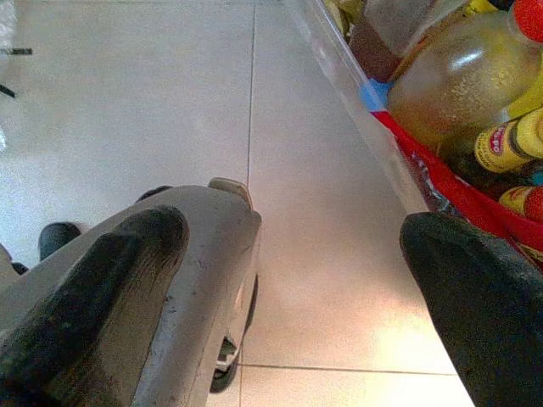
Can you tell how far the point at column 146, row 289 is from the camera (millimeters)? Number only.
75
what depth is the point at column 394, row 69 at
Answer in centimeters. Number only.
31.4
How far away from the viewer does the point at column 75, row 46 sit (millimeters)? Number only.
590
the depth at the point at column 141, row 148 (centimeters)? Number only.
58.2
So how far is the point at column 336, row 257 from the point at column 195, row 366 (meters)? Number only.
0.502
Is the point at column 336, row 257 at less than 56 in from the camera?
Yes.
